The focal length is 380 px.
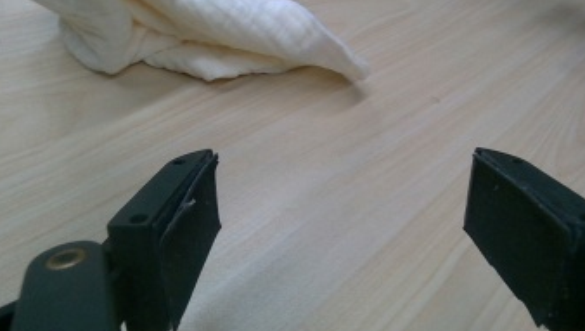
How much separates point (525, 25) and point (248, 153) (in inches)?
11.69

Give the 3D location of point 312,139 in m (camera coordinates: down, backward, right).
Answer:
(-0.014, -0.194, 0.010)

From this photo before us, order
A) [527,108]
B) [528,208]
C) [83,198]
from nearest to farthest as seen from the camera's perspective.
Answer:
1. [528,208]
2. [83,198]
3. [527,108]

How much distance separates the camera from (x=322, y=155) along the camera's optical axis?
0.189 m

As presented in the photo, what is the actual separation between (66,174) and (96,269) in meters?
0.114

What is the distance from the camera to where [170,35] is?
197mm

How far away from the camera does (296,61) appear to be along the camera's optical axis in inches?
7.94

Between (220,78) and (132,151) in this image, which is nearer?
(132,151)

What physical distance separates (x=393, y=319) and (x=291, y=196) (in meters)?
0.065

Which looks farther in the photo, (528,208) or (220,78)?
(220,78)

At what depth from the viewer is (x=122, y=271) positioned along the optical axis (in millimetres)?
67

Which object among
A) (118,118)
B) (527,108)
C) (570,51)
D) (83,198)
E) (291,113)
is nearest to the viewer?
(83,198)

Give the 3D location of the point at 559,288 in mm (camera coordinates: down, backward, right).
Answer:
(22, -65, 47)

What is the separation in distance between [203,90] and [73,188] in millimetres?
78

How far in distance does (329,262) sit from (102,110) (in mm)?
127

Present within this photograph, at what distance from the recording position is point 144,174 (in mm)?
165

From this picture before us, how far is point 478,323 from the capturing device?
0.152 meters

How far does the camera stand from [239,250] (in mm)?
153

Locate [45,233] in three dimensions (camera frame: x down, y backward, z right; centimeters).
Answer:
(2.5, -14.3, -9.1)

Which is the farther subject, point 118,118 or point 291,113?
point 291,113

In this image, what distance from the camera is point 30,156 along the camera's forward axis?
0.160 m

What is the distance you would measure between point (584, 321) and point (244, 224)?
0.388 ft

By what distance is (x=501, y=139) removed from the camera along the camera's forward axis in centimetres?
22.1
